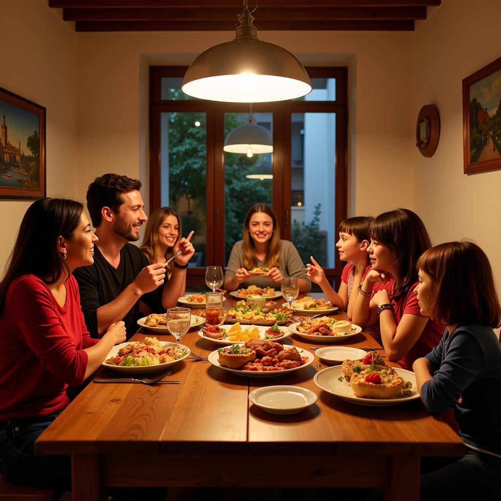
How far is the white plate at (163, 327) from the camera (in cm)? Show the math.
Endpoints: (136, 322), (204, 324)
Physical size ≈ 30.8 cm
Apparent size = √((204 - 136)² + (324 - 322)²) = 68 px
Focal length ≈ 510 px
Depth = focal length · physical size / apparent size = 510 · 30.8 / 68 = 231.0 cm
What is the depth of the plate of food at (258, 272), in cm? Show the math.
Endpoints: (248, 271), (269, 271)
Physical size ≈ 14.9 cm
Apparent size = 269 - 248 = 21 px
Depth = focal length · physical size / apparent size = 510 · 14.9 / 21 = 361.9 cm
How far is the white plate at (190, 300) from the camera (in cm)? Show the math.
Endpoints: (178, 301), (205, 300)
Physical size ≈ 15.6 cm
Apparent size = √((205 - 178)² + (301 - 300)²) = 27 px
Depth = focal length · physical size / apparent size = 510 · 15.6 / 27 = 294.7 cm
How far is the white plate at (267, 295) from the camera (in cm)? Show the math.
Endpoints: (229, 293), (281, 294)
Physical size ≈ 33.3 cm
Apparent size = √((281 - 229)² + (294 - 293)²) = 52 px
Depth = focal length · physical size / apparent size = 510 · 33.3 / 52 = 326.6 cm
